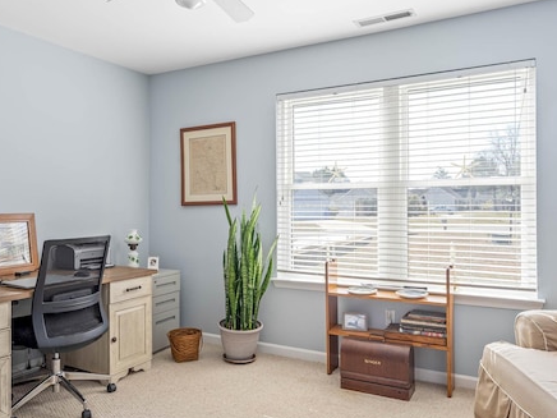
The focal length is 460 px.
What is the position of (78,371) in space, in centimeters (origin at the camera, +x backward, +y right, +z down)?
(-332, -148, 120)

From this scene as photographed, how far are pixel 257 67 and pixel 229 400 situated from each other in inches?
106

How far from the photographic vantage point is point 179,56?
4022mm

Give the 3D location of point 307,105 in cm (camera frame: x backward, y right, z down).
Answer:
(-387, 23, -86)

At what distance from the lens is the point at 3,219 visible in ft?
10.5

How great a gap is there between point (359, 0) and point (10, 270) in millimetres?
3026

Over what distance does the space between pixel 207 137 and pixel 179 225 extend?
89 cm

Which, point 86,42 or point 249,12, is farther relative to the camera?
point 86,42

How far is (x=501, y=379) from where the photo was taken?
2395 millimetres

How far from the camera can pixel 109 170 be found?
13.5ft

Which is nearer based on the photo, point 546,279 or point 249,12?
point 249,12

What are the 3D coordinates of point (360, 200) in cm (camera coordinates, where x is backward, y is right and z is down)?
(-366, 63, -7)

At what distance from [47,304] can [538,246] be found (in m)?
3.05

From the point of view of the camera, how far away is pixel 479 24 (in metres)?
3.25

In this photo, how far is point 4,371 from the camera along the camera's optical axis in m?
2.49

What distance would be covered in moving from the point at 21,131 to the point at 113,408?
2.11 m

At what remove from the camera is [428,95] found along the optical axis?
11.3 ft

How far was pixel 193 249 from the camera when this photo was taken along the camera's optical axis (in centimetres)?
433

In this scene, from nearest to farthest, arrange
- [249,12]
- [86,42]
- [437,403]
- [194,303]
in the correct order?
[249,12]
[437,403]
[86,42]
[194,303]

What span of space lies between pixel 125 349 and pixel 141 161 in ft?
6.32

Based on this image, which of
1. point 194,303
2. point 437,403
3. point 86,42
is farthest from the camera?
point 194,303

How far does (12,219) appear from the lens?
10.7 ft
